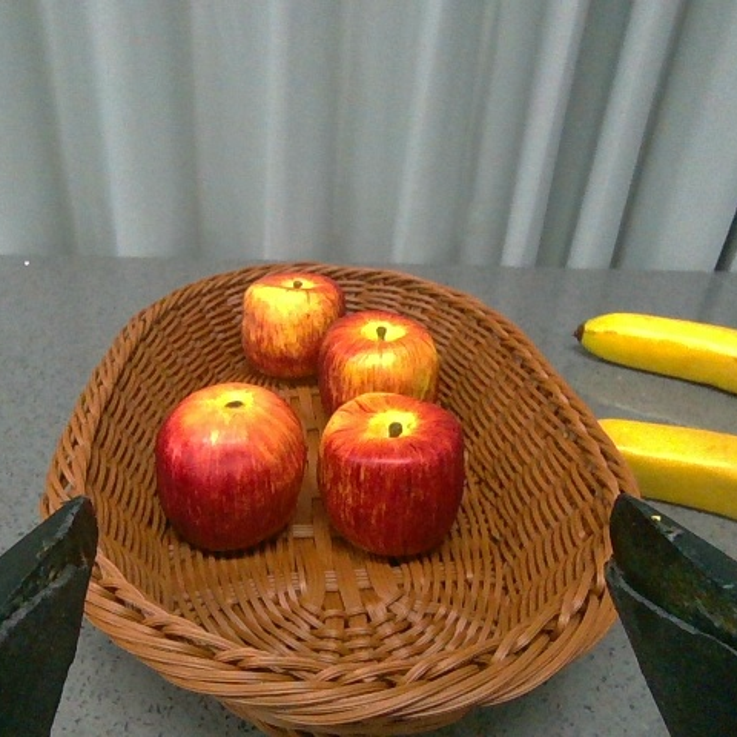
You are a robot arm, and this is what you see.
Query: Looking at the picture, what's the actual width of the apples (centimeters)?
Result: about 6.2 cm
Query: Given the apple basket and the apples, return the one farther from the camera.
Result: the apples
